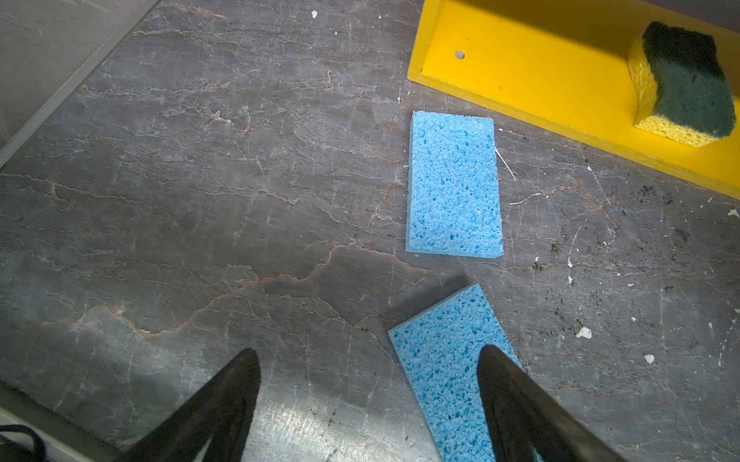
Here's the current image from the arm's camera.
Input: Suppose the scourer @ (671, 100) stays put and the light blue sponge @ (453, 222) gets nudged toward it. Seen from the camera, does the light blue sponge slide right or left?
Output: right
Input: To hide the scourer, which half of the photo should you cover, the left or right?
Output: right
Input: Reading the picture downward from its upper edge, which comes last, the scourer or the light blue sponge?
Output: the light blue sponge
